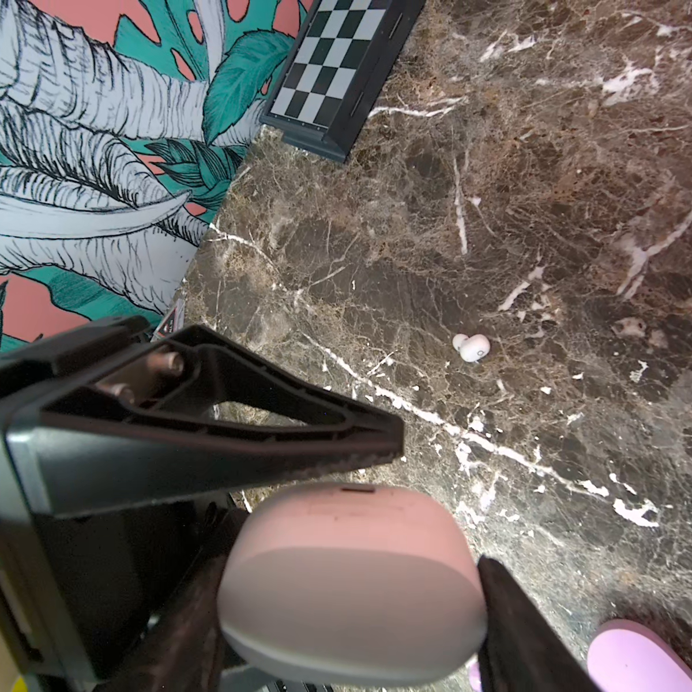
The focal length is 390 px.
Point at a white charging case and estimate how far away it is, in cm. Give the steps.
Pixel: (352, 601)
Edges: (222, 577), (481, 591)
Size in the image = sqrt((481 - 222)**2 + (591 - 577)**2) = 259 px
Actual size ~ 5.5 cm
Depth = focal length * actual size / size in the image = 390 * 5.5 / 259 = 8.3 cm
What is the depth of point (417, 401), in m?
0.312
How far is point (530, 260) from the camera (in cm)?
27.9
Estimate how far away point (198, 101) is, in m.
0.509
